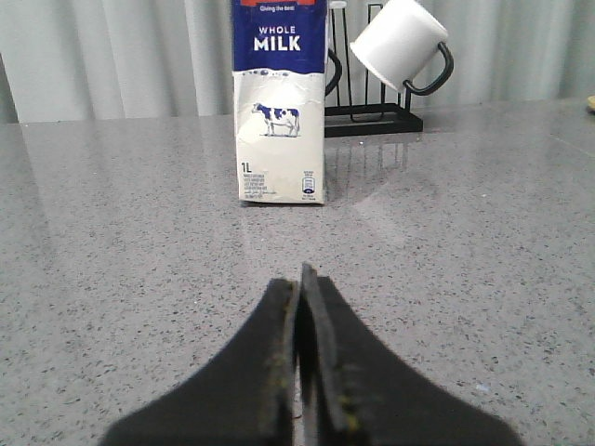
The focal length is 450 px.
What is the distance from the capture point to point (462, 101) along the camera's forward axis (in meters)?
0.786

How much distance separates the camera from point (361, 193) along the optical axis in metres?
0.416

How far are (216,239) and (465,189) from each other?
0.747 feet

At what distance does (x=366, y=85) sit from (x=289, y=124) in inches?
14.92

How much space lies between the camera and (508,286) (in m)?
0.270

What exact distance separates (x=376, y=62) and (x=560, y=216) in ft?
0.941

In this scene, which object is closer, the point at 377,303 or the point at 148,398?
the point at 148,398

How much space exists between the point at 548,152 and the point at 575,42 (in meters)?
0.376

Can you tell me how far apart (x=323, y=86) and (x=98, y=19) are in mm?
511

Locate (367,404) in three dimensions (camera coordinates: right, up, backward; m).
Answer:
(0.010, -0.028, -0.065)

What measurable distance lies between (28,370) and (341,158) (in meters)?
0.367

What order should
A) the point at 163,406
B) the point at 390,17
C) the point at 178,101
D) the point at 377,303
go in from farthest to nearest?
the point at 178,101 → the point at 390,17 → the point at 377,303 → the point at 163,406

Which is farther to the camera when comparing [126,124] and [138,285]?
[126,124]

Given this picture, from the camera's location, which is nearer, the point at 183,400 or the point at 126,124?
the point at 183,400

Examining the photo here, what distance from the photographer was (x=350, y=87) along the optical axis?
2.406 feet

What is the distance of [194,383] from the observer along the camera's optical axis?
7.0 cm

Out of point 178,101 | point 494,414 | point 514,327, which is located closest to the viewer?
point 494,414

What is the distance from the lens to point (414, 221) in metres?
0.356

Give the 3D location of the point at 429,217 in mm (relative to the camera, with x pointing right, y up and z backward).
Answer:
(104, -12, -362)

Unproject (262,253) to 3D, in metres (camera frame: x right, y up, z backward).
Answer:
(-0.025, -0.036, -0.320)

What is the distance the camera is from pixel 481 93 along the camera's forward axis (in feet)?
2.566

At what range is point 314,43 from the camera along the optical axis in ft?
1.110

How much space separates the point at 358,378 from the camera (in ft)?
0.234
